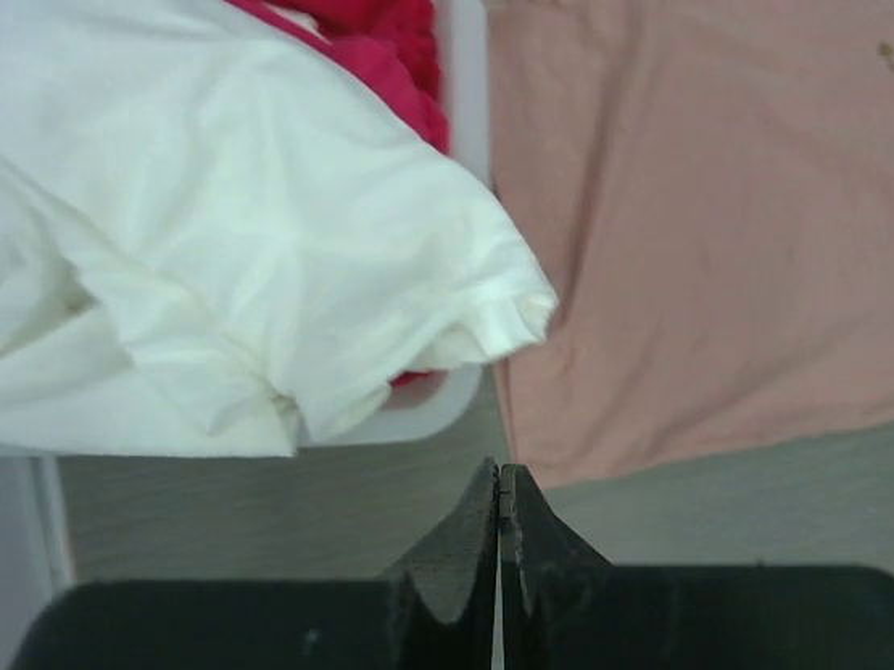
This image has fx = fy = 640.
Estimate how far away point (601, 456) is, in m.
0.376
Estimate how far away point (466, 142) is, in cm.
28.5
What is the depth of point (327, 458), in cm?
38.4
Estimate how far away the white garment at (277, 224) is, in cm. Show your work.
True span ≈ 17.2 cm
Edge pixels: (277, 31), (277, 453)
Apparent span = 453 - 31 = 422 px
Depth = focal length × true span / apparent span = 640 × 17.2 / 422 = 26.1 cm
